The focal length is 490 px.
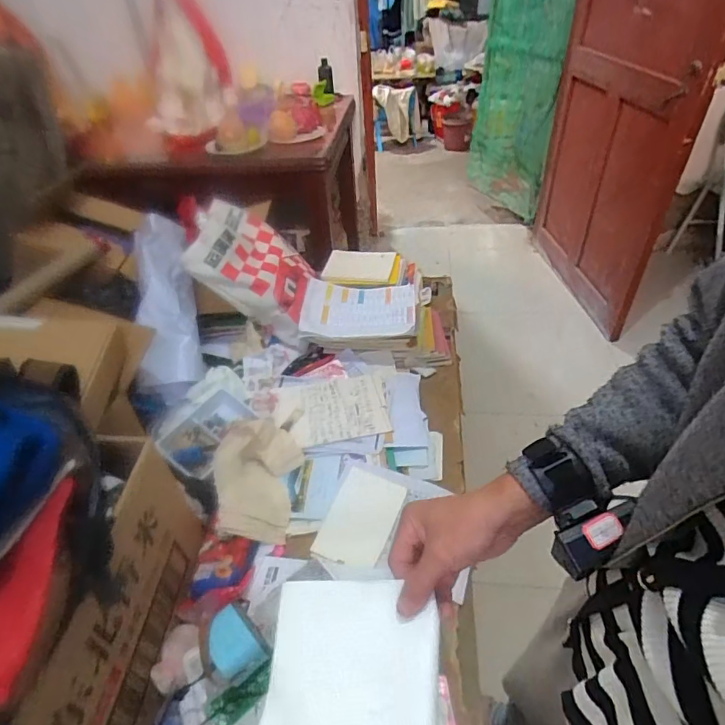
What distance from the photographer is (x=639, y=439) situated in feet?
1.161

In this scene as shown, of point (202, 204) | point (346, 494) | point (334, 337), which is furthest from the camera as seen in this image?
point (202, 204)

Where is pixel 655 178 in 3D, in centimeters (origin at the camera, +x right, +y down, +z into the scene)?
(94.8, -59.6, 157.8)

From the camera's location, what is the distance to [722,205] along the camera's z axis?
224.7cm

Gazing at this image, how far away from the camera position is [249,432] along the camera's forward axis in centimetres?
104.3

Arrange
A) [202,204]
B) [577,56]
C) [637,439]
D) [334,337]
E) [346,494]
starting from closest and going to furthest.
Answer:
[637,439] < [346,494] < [334,337] < [202,204] < [577,56]

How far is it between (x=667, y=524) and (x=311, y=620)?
10.95 inches

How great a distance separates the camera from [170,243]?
136.0 centimetres

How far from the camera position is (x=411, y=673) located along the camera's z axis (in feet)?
1.177

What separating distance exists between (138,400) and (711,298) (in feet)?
3.840

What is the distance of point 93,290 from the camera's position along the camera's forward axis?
131.7 centimetres

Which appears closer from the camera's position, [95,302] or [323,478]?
[323,478]

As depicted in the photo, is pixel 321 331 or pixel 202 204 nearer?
pixel 321 331

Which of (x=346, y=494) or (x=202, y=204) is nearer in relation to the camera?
(x=346, y=494)

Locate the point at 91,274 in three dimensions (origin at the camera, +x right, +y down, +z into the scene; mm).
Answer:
(-725, -236, 1302)

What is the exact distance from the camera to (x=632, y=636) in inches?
12.71

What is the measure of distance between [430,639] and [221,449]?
745 mm

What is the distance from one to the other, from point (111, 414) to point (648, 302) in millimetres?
2423

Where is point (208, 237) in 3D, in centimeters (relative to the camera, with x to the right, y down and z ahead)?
(-42.8, -34.8, 135.3)

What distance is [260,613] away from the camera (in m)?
0.801

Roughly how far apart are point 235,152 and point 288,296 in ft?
2.602

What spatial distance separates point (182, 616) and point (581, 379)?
5.890ft

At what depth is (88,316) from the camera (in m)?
1.091
